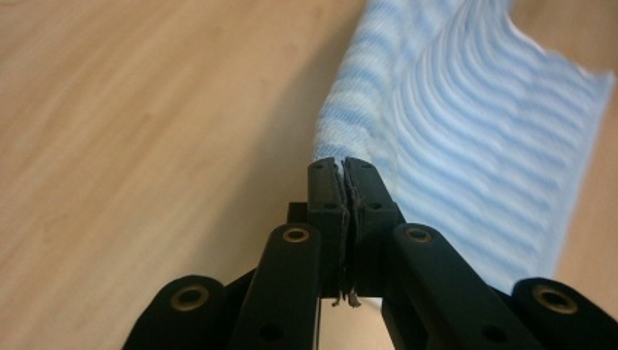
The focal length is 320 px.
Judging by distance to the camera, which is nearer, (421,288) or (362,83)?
(421,288)

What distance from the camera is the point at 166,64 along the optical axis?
26.5 cm

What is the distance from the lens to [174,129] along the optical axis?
0.810 ft

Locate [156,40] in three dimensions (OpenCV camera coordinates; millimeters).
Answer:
(-132, -117, 272)

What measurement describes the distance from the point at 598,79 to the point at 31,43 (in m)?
0.486

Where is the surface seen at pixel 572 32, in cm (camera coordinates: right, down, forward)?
(24.0, -13.0, 28.7)

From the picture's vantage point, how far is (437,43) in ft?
0.857

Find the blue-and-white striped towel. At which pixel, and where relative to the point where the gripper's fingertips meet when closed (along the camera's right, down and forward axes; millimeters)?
(467, 146), offset (115, -30, 136)

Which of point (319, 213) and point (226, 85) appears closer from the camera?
point (319, 213)

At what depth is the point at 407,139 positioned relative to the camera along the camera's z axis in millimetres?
246

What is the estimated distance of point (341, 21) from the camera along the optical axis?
0.285 metres

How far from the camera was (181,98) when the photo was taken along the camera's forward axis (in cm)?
25.5

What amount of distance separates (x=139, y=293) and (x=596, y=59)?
417 mm

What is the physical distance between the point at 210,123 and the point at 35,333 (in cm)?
17.8

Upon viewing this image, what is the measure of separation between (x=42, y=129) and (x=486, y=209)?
344 millimetres

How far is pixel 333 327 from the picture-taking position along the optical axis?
0.677ft

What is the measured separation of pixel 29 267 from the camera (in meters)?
0.212
